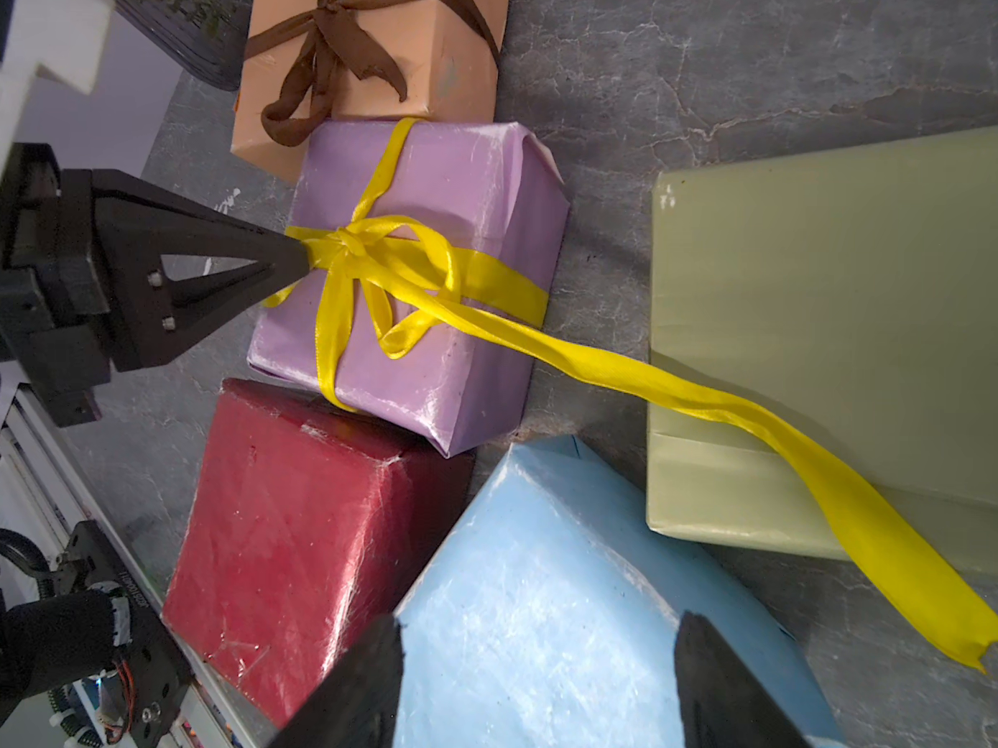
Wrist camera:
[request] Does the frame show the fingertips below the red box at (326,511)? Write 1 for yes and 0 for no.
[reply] 1
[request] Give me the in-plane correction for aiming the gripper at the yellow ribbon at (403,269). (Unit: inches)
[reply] Left by 2.4 inches, up by 1.2 inches
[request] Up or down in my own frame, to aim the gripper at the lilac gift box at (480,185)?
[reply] Up
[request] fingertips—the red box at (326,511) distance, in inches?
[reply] Around 6.5 inches
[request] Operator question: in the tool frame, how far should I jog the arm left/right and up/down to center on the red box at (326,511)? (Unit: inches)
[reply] Left by 3.9 inches, down by 2.7 inches
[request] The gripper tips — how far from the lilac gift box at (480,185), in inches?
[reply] Around 6.8 inches
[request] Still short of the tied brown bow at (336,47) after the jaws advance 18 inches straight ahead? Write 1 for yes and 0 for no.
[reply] 0
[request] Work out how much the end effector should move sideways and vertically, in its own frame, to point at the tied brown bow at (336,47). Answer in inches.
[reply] Left by 4.5 inches, up by 4.7 inches
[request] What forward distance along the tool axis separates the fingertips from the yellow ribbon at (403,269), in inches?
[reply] Around 5.9 inches
